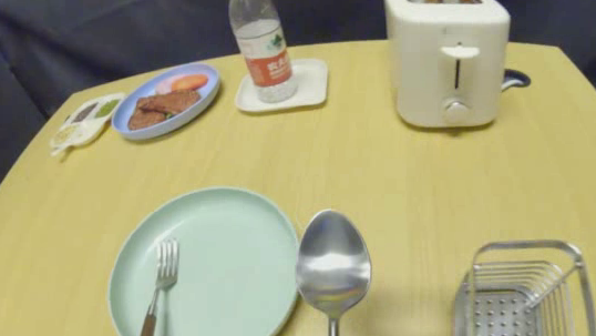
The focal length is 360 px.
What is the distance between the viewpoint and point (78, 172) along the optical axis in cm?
53.4

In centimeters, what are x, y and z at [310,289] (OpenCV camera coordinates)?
(0.5, 5.8, 14.2)

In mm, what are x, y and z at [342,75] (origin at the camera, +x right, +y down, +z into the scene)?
(67, -169, 550)

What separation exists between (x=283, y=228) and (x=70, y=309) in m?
0.28

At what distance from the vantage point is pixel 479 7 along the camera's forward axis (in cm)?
30.2

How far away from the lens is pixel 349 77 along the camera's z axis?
1.782ft

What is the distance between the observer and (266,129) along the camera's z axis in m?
0.49

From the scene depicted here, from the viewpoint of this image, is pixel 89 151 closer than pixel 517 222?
No

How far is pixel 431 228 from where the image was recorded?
31.1 cm

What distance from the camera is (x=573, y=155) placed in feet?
1.09

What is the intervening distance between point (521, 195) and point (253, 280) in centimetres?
28.2

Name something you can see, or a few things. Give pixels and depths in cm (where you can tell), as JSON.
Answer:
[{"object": "water bottle", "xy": [261, 37]}, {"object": "toaster", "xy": [448, 53], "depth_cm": 31.2}, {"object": "fork", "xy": [152, 316], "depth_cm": 27.0}, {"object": "pale green plate", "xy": [226, 281], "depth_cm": 31.2}, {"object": "spoon", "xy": [334, 270], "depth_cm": 14.4}, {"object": "table", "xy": [398, 170], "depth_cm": 37.7}]

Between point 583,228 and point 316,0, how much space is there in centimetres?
68.4

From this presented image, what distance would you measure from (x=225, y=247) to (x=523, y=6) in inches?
31.18

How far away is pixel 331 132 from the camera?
44.9 cm

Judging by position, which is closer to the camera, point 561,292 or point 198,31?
point 561,292

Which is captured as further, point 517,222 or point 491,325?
point 517,222

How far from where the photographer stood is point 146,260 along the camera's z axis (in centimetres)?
34.7
